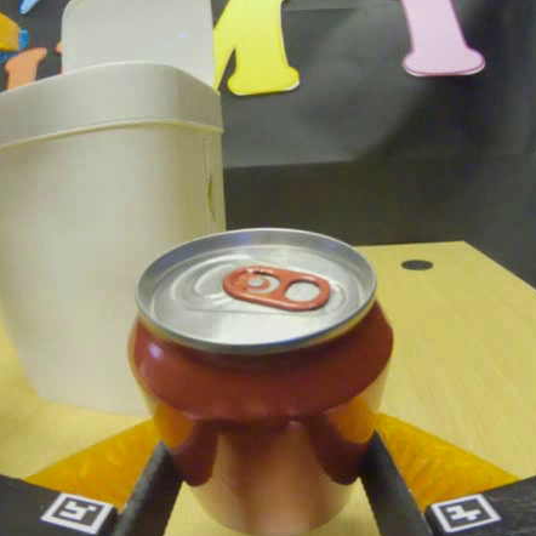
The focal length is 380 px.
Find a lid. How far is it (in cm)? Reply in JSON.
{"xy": [251, 290], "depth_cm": 8.7}
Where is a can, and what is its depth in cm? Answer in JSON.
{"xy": [262, 336], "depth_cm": 7.3}
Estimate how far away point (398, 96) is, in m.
0.641
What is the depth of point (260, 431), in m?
0.072
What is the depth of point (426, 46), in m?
0.595
